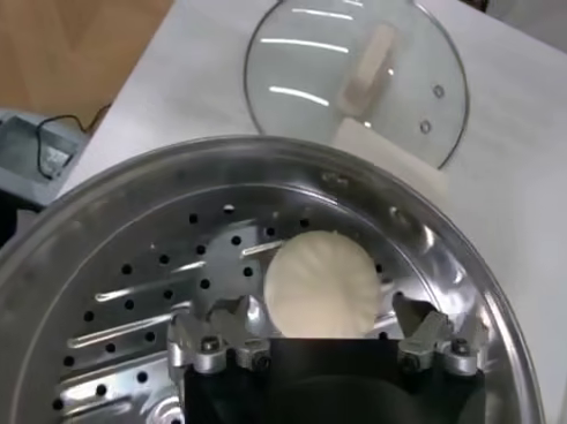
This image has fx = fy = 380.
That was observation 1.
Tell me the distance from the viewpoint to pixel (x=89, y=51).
46.9 inches
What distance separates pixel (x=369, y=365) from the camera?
5.7 inches
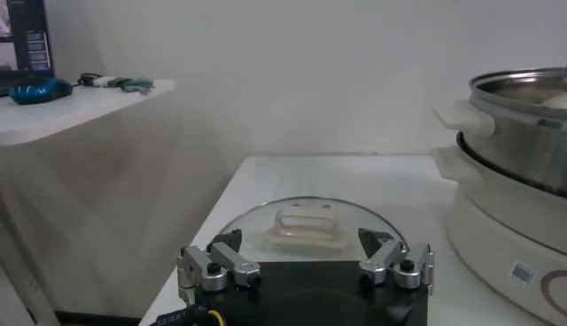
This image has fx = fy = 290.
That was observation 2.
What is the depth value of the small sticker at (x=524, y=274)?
11.5 inches
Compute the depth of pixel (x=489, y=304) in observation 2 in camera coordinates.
12.6 inches
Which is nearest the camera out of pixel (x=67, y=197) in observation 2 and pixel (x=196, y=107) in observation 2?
pixel (x=196, y=107) in observation 2
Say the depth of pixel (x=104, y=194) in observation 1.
9.4 inches
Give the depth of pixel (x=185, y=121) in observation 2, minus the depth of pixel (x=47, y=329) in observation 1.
20.4 inches
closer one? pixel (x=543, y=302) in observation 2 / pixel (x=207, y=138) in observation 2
pixel (x=543, y=302) in observation 2
